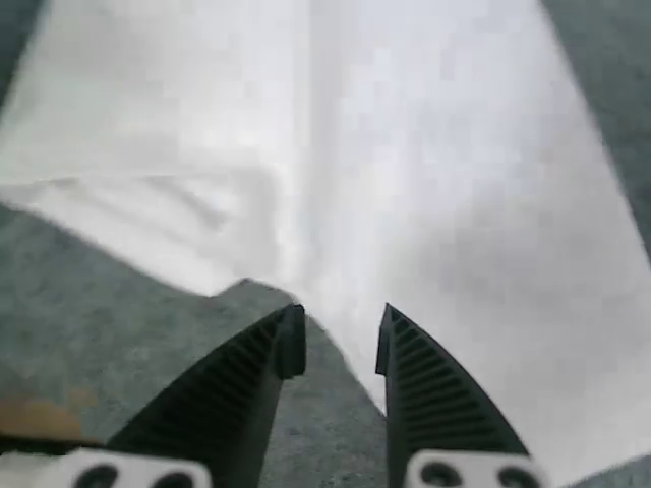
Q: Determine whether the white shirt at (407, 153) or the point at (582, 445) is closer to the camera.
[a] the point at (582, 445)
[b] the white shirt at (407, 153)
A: [b] the white shirt at (407, 153)
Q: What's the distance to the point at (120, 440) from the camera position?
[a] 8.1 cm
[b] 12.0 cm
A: [a] 8.1 cm
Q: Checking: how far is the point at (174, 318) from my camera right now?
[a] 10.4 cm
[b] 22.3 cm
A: [b] 22.3 cm
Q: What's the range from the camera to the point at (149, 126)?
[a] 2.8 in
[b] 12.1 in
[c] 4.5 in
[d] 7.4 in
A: [d] 7.4 in
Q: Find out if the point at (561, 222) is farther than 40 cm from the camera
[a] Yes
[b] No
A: [b] No
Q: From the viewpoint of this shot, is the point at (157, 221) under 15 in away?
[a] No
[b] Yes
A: [b] Yes
